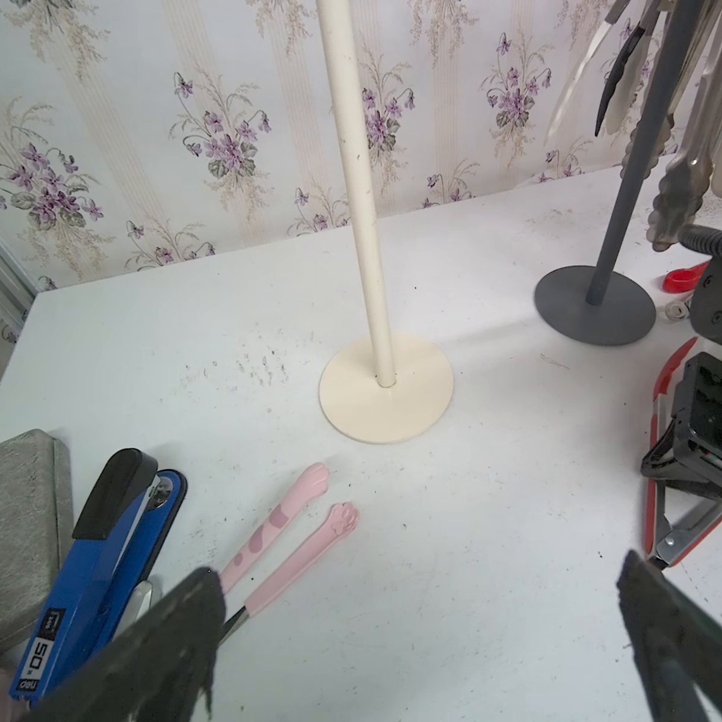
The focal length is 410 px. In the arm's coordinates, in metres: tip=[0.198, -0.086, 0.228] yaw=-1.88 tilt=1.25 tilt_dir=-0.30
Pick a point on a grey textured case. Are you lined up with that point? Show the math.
Grey textured case: pixel (9, 487)
Where the gripper would land if lowered straight down: (436, 709)
Offset right in the image ≈ -0.338 m
Offset up in the image ≈ 0.128 m
Image right, in the arm's axes = (cos(yaw), sin(yaw)) = (cos(-1.88), sin(-1.88)) = (-0.304, -0.953)
Image up, in the arm's axes = (-sin(yaw), cos(yaw)) = (0.953, -0.304)
Move = offset right × image right + offset up × image up = -0.338 × (-0.304, -0.953) + 0.128 × (0.953, -0.304) = (0.225, 0.283) m
Goal = tip + move = (0.198, -0.086) + (0.225, 0.283) = (0.423, 0.197) m
Distance to move = √(0.225² + 0.283²) = 0.362 m
Lined up (within 0.02 m)? 0.362 ≥ 0.02, so no
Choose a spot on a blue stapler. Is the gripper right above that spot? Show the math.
Blue stapler: pixel (134, 500)
Where the gripper would land if lowered straight down: (436, 709)
Offset right in the image ≈ -0.225 m
Offset up in the image ≈ 0.113 m
Image right, in the arm's axes = (cos(yaw), sin(yaw)) = (cos(-1.88), sin(-1.88)) = (-0.304, -0.953)
Image up, in the arm's axes = (-sin(yaw), cos(yaw)) = (0.953, -0.304)
Move = offset right × image right + offset up × image up = -0.225 × (-0.304, -0.953) + 0.113 × (0.953, -0.304) = (0.176, 0.180) m
Goal = tip + move = (0.198, -0.086) + (0.176, 0.180) = (0.374, 0.094) m
Distance to move = √(0.176² + 0.180²) = 0.252 m
Lined up (within 0.02 m)? 0.252 ≥ 0.02, so no
